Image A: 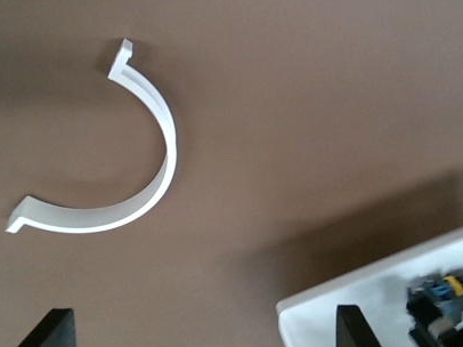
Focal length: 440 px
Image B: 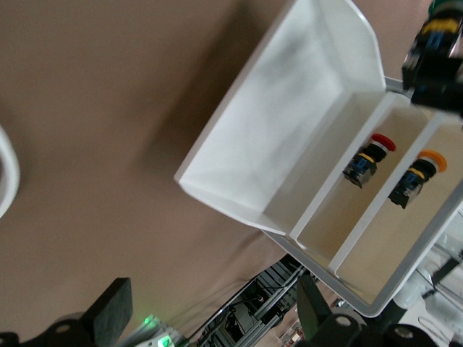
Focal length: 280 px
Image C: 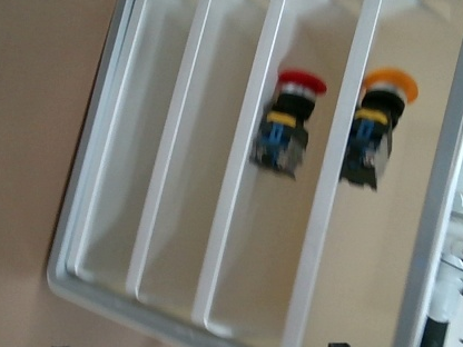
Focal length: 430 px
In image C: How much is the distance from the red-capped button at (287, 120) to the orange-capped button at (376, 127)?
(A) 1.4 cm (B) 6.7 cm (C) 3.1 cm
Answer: B
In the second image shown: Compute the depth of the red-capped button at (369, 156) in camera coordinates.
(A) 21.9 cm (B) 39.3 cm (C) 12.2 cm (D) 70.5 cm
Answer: B
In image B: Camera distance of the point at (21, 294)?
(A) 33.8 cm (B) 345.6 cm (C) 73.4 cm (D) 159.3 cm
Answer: A
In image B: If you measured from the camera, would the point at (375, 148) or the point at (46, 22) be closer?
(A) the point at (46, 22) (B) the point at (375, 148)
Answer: A
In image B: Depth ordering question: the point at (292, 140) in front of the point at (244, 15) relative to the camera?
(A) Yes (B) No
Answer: B
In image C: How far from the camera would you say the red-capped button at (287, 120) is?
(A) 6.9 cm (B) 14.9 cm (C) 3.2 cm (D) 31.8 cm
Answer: D
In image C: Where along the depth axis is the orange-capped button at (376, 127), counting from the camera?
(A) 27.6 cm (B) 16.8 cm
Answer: A
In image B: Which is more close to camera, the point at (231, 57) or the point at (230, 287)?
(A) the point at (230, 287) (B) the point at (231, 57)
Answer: B
